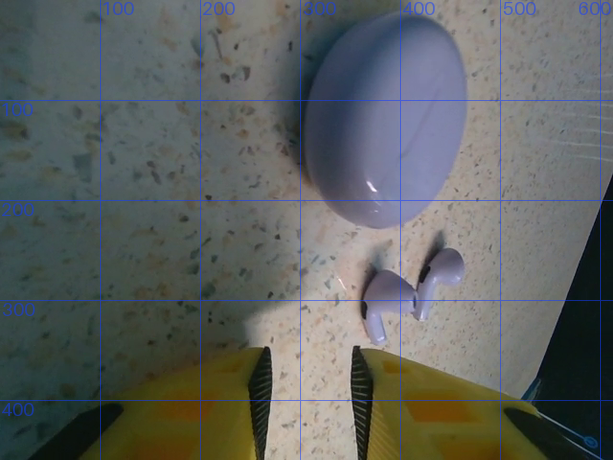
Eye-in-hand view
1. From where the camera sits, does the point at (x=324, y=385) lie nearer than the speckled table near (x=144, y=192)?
no
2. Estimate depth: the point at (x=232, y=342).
About 9.1 centimetres from the camera.
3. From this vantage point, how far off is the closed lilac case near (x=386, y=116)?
7.5 centimetres from the camera.
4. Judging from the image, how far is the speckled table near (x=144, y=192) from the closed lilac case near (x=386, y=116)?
4.8 centimetres
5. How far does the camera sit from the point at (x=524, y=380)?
I'd estimate 48.4 centimetres.
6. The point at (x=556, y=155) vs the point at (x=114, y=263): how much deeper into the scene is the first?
by 18.4 centimetres
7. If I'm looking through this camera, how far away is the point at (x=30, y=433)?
6.3 centimetres from the camera.
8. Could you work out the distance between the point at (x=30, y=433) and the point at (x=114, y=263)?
About 3.2 centimetres apart.
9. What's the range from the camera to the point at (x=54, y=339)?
6.2 centimetres, roughly.
